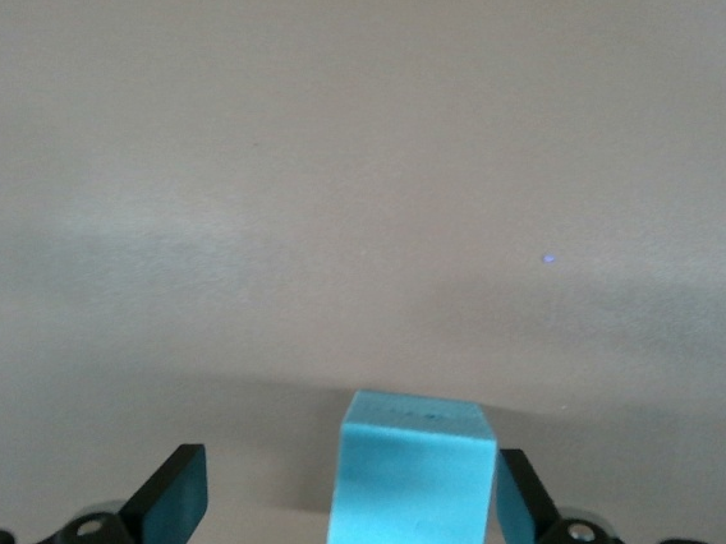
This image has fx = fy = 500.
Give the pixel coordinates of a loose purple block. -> no loose purple block in this image
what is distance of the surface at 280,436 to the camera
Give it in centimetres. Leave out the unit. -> 24.9
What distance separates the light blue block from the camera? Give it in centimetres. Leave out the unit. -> 18.9
